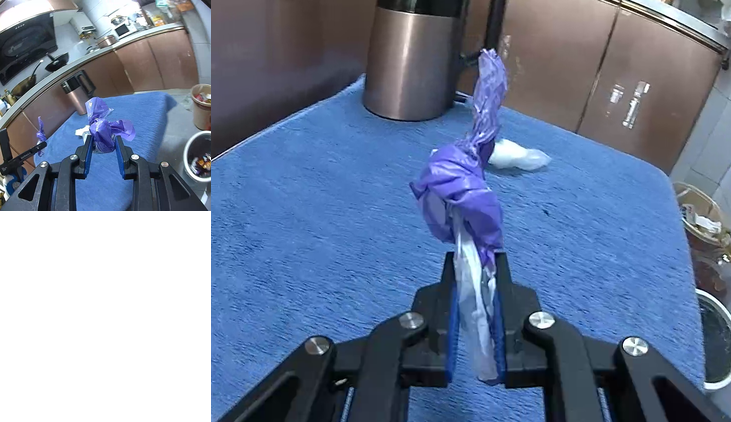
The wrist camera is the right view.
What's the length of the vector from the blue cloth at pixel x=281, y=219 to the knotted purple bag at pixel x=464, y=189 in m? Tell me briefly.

Around 0.235 m, point to point.

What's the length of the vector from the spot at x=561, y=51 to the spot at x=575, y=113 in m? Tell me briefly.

Around 0.264 m, point to point.

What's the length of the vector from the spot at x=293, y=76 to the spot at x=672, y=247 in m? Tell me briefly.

Around 0.614 m, point to point.

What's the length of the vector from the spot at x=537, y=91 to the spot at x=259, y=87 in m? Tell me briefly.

Around 1.057 m, point to point.

